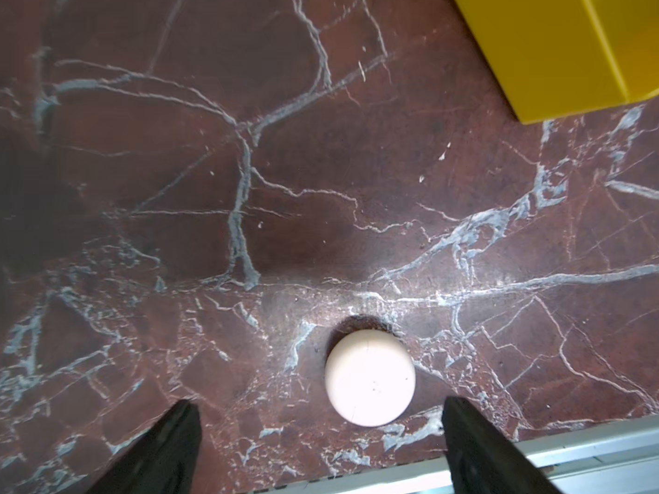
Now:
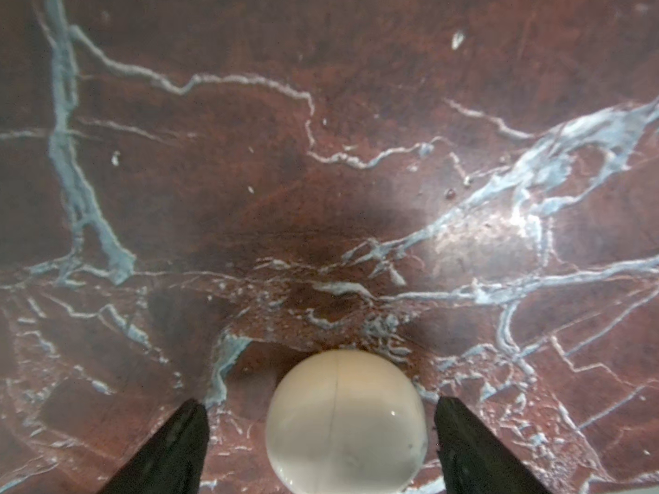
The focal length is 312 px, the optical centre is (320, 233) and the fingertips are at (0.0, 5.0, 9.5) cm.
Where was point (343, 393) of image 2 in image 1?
[372, 355]
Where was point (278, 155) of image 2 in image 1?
[339, 225]
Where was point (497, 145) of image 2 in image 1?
[442, 224]
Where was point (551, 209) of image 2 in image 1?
[471, 255]
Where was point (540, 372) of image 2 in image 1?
[478, 349]
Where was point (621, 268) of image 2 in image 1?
[511, 287]
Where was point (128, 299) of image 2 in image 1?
[251, 299]
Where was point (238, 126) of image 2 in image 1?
[321, 211]
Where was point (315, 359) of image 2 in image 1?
[352, 336]
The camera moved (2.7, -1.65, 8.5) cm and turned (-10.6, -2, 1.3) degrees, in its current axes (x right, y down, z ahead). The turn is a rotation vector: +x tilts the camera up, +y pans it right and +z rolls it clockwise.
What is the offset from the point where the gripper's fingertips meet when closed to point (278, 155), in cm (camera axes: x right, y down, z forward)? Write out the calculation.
Match in image 1: (339, 225)
Lens distortion: small
Corrected for the turn = (339, 225) rotated by (10.6, 2, -1.3) degrees = (350, 166)
Shift in x = 350 - 278 = 72 px
Pixels from centre = 350 - 320 = 30 px
Depth = (focal length · move right - pixels from centre · move ahead) / shift = (312 · 2.7 - 30 · 8.5) / 72 = (842.4 - 255) / 72 = 587.4 / 72 = 8.2 cm
Right of the camera = (x - centre x) · depth / focal length = (278 - 320) · 8.2 / 312 = -1.1 cm
Down from the camera = (y - centre y) · depth / focal length = (155 - 233) · 8.2 / 312 = -2.0 cm
Offset = (right, down, depth) - fingertips = (-1.1, -2.0, 8.2) - (0.0, 5.0, 9.5) = (-1.1, -7.0, -1.3) cm
Between the fingers? no
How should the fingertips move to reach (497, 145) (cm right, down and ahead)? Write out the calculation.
Match in image 1: (442, 224)
Lens distortion: small
Corrected for the turn = (442, 224) rotated by (10.6, 2, -1.3) degrees = (457, 162)
Shift in x = 457 - 497 = -40 px
Pixels from centre = 457 - 320 = 137 px
Depth = (focal length · move right - pixels from centre · move ahead) / shift = (312 · 2.7 - 137 · 8.5) / (-40) = (842.4 - 1164.5) / (-40) = -322.1 / (-40) = 8.1 cm
Right of the camera = (x - centre x) · depth / focal length = (497 - 320) · 8.1 / 312 = 4.6 cm
Down from the camera = (y - centre y) · depth / focal length = (145 - 233) · 8.1 / 312 = -2.3 cm
Offset = (right, down, depth) - fingertips = (4.6, -2.3, 8.1) - (0.0, 5.0, 9.5) = (4.6, -7.3, -1.4) cm
Between the fingers? no
